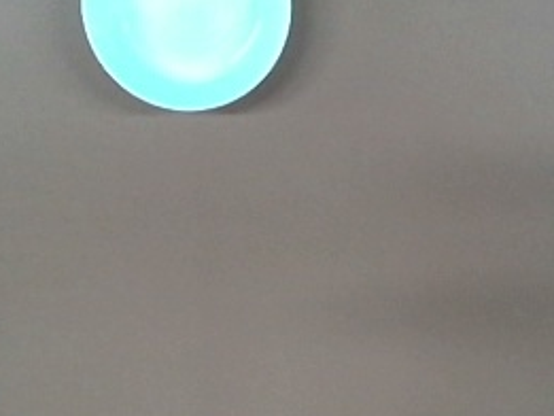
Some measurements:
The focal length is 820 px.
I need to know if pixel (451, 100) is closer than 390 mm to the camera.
no
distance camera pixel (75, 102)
53.2 cm
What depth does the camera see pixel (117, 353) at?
57.2 cm
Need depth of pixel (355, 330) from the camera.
57.1 cm
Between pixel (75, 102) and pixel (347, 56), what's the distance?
17.7 cm
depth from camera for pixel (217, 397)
58.2 cm
